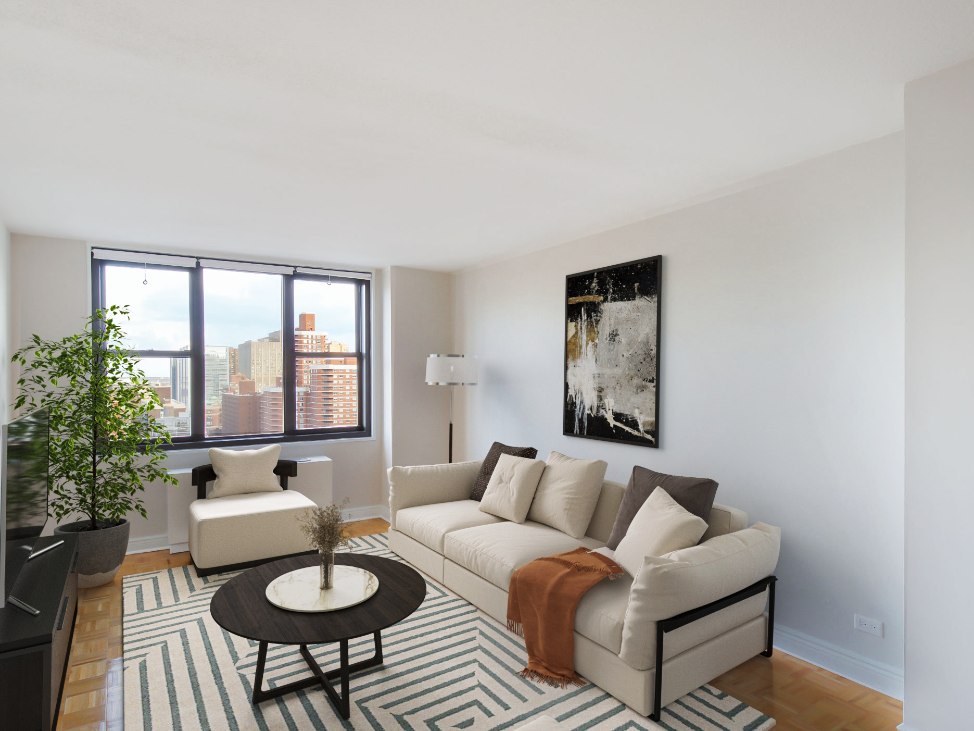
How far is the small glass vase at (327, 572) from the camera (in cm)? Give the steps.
Opposite edges: (326, 549), (326, 590)
Actual size ≈ 19.7 cm
Apparent size = 590 - 549 = 41 px
Focal length ≈ 580 px
Depth = focal length · actual size / apparent size = 580 · 19.7 / 41 = 278.7 cm
